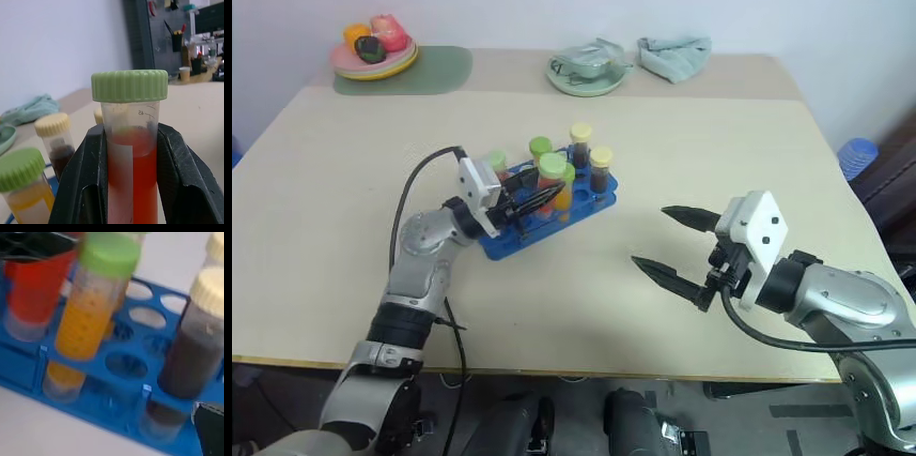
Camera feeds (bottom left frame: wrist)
**Question:** I'd like to know which is nearer the camera: the point at column 162, row 343 or the red tube seen at column 45, row 265.
**Answer:** The red tube seen at column 45, row 265

**Question:** What's the distance to the point at column 222, row 289 from the camera position?
**Answer:** 231 mm

**Question:** Relative to the camera, is the point at column 29, row 445 nearer than the point at column 152, row 353? (yes/no)
**Answer:** Yes

**Question:** Report the depth value at the point at column 40, row 413.
**Answer:** 292 mm

**Question:** Taking 680 mm as the threshold, is the point at column 61, row 449 beyond it from the camera? (yes/no)
**Answer:** No

**Question:** Determine the distance from the red tube seen at column 45, row 265 to the point at column 222, row 289.
**Answer:** 93 mm

